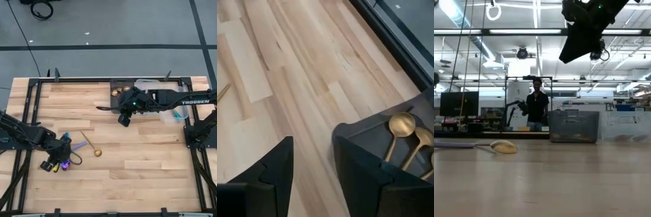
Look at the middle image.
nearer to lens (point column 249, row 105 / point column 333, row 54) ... point column 249, row 105
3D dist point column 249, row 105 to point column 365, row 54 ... 0.244 m
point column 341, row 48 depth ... 0.402 m
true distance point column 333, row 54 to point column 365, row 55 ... 0.063 m
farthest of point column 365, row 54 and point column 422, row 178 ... point column 365, row 54
